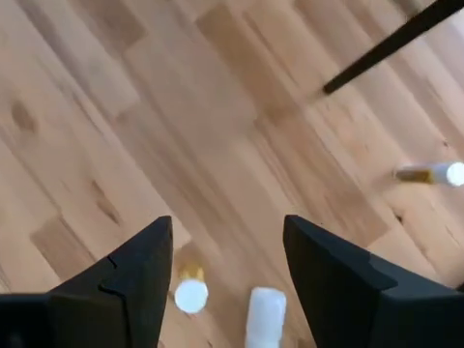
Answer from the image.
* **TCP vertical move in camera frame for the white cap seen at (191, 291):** down
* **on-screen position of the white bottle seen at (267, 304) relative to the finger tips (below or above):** below
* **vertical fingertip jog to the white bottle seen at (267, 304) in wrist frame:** 16 cm down
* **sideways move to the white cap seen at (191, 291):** 2 cm left
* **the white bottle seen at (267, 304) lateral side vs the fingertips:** right
